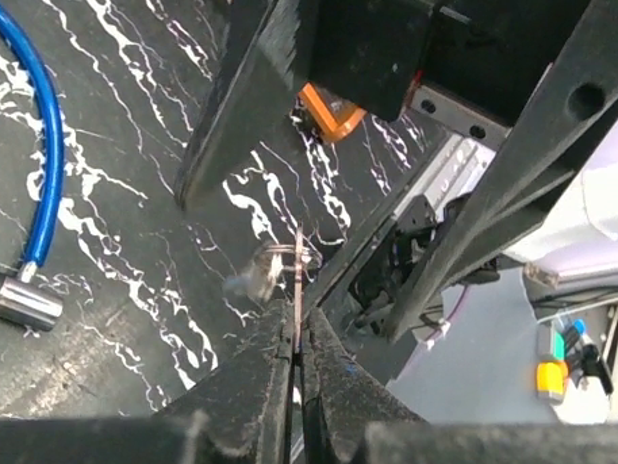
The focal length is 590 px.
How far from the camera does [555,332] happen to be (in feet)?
3.018

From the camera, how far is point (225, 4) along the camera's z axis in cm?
57.5

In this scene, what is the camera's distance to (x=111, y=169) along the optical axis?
1.456 ft

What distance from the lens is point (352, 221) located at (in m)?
0.641

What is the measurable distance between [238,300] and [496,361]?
1.472ft

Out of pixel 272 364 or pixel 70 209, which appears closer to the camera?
pixel 272 364

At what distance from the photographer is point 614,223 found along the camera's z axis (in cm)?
50.1

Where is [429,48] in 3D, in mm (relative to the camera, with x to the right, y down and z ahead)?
(40, -61, 194)

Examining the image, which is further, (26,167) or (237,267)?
(237,267)

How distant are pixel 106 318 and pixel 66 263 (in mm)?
48

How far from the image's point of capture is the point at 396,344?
2.114ft

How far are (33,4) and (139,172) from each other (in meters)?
0.143

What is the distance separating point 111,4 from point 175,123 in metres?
0.108

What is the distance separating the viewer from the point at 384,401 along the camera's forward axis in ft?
0.273

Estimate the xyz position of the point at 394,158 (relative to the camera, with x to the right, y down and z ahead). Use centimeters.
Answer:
(10.6, -9.0, 73.0)

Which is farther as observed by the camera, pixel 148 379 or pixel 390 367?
pixel 390 367

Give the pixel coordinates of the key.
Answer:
[298,292]

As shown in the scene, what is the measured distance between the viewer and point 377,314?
61.5 centimetres
